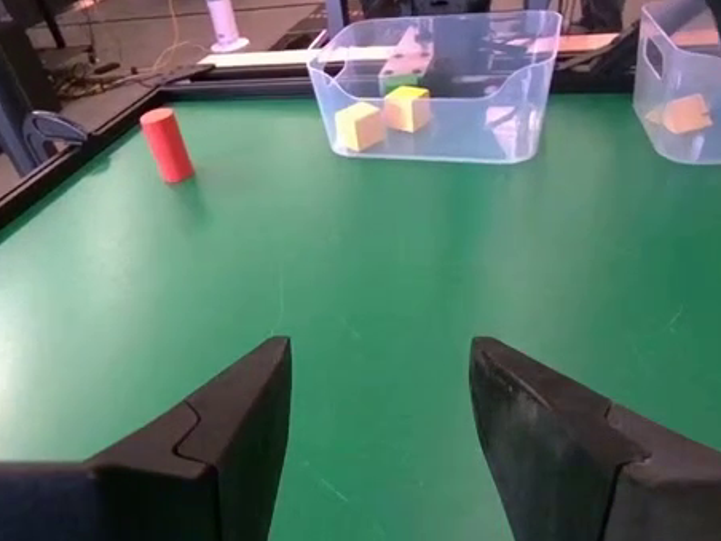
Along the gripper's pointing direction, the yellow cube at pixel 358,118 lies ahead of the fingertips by 13.9 inches.
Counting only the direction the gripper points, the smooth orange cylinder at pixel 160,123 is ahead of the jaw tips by 14.3 inches.
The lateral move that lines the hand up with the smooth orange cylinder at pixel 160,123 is 6.5 inches to the left.
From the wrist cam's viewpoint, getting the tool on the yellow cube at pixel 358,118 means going up.
